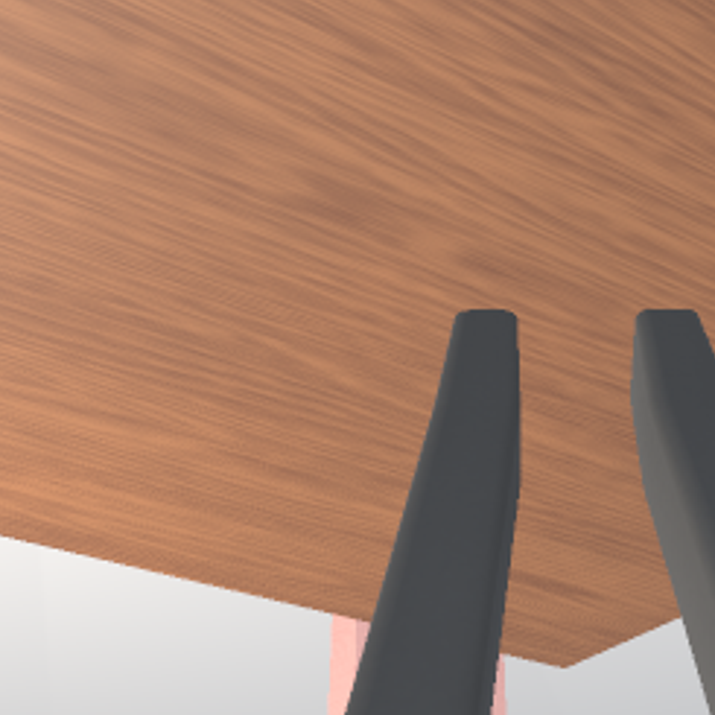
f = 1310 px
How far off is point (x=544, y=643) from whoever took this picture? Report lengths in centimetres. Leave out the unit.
57.6
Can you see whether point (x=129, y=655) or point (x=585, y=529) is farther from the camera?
point (x=129, y=655)
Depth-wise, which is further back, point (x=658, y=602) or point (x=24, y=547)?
point (x=24, y=547)
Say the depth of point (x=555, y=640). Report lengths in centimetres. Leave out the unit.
57.3
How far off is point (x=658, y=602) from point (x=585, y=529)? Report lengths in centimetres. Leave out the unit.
7.9
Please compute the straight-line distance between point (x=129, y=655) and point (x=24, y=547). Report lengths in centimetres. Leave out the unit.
55.5
